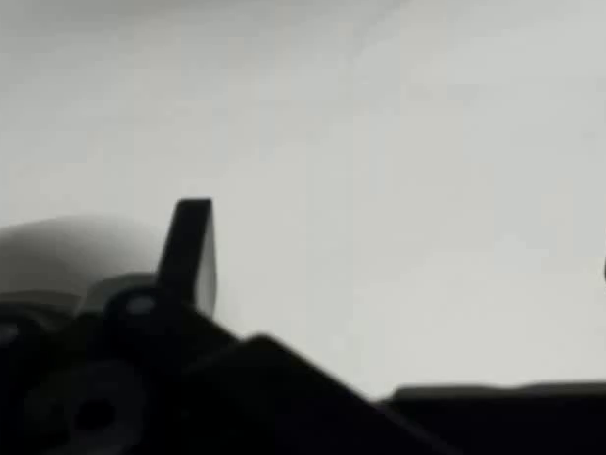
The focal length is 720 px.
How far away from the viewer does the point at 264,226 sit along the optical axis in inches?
16.91

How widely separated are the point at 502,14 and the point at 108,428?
0.36 m

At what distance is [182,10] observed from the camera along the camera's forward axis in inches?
16.29

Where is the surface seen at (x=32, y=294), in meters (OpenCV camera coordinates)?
(-0.165, 0.041, 0.441)

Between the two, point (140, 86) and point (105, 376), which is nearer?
point (105, 376)

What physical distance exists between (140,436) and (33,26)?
1.205 ft

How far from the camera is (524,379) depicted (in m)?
0.43

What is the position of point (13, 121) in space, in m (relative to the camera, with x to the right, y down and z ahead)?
(-0.172, -0.063, 0.427)

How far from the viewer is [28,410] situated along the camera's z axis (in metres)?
0.09

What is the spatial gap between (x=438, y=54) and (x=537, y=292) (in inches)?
5.97

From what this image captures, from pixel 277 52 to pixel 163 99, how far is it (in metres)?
0.07

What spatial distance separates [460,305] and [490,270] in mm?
28

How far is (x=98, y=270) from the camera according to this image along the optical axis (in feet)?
1.44

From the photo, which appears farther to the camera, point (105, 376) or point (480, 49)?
point (480, 49)

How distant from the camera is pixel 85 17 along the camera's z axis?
41.6cm

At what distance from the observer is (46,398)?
97 millimetres

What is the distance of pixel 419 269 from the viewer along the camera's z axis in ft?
1.40

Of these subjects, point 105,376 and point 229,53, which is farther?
point 229,53

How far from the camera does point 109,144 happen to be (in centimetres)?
42.7

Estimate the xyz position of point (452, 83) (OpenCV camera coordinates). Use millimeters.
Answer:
(87, -83, 412)

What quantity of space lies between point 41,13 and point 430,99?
23.2cm
